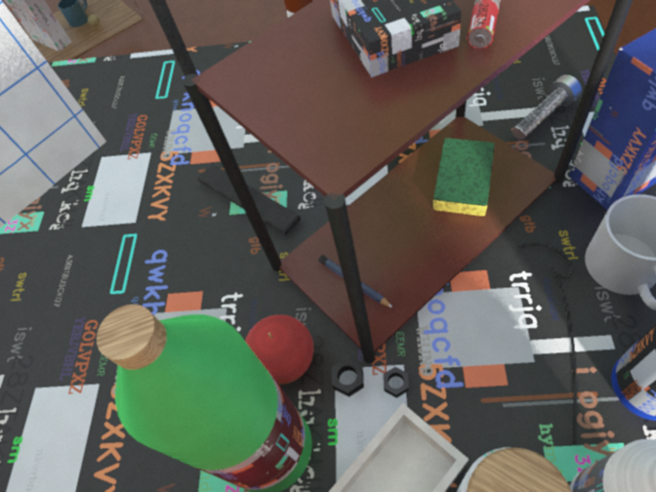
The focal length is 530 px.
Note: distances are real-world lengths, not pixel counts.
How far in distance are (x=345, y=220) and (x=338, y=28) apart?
17.0 centimetres

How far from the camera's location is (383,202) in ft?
2.188

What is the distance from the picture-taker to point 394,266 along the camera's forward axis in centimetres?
61.7

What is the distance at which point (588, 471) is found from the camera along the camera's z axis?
43.6 centimetres

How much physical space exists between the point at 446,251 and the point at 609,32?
277mm

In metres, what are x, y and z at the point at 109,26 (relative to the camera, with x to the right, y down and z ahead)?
(-0.828, -0.835, 2.052)

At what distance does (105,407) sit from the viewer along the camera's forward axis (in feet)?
1.922

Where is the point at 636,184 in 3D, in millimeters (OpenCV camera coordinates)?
(362, -71, 597)

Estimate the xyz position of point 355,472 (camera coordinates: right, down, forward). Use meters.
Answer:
(0.026, 0.208, 0.482)

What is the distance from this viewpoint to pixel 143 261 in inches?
26.78

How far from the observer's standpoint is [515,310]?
1.882ft

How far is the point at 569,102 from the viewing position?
0.701 metres

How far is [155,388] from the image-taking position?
0.961 ft

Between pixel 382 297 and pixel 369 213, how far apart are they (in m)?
0.123

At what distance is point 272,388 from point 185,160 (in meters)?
0.460

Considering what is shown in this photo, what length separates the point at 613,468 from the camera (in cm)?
37.1
